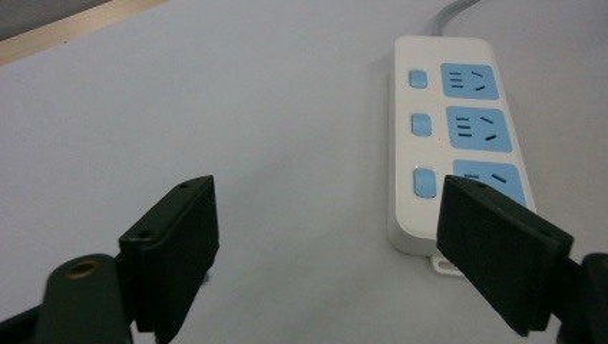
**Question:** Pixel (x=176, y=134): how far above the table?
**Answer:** 0mm

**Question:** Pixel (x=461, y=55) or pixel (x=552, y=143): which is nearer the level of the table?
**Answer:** pixel (x=552, y=143)

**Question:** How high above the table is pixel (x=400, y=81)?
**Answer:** 27mm

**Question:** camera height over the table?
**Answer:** 180mm

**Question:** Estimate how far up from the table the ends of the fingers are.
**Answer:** 80mm

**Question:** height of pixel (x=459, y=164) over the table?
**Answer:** 28mm

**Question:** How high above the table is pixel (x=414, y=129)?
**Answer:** 28mm

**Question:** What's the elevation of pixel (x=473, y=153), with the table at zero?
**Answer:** 29mm

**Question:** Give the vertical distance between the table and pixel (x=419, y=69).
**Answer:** 28mm

